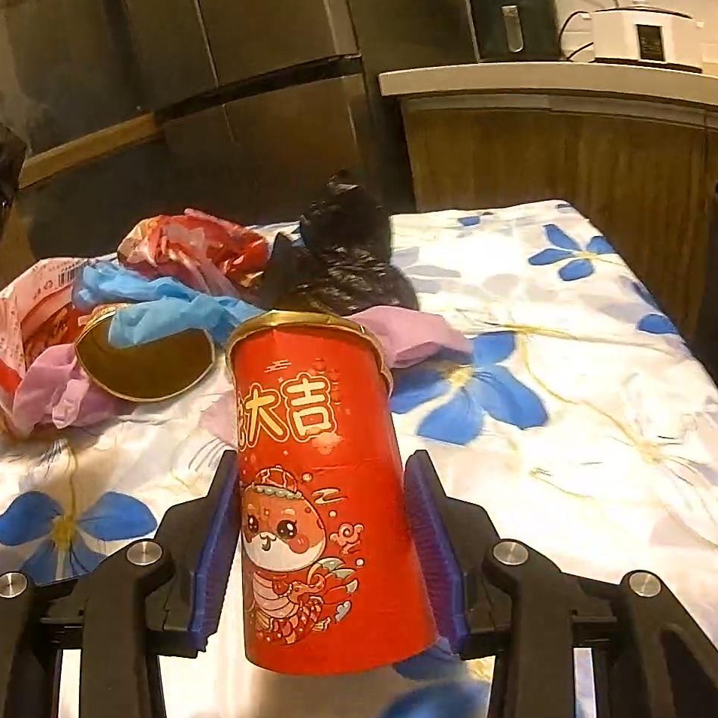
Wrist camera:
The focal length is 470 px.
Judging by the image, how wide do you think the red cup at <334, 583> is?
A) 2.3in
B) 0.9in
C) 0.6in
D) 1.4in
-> D
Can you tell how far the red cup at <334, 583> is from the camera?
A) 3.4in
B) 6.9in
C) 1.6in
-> A
